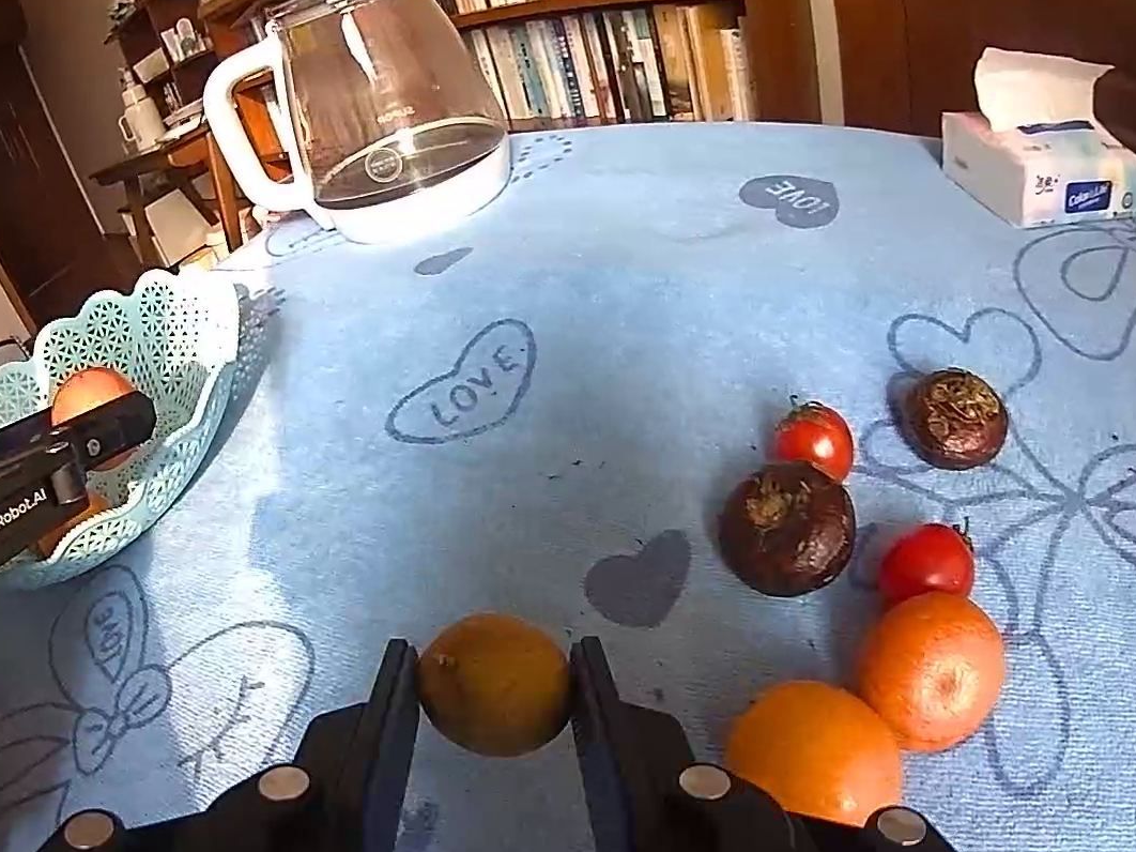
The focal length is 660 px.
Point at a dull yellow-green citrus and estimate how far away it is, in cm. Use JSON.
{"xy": [495, 684], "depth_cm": 10.7}
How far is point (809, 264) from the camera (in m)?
0.29
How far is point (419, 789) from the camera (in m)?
0.17
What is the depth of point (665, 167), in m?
0.40
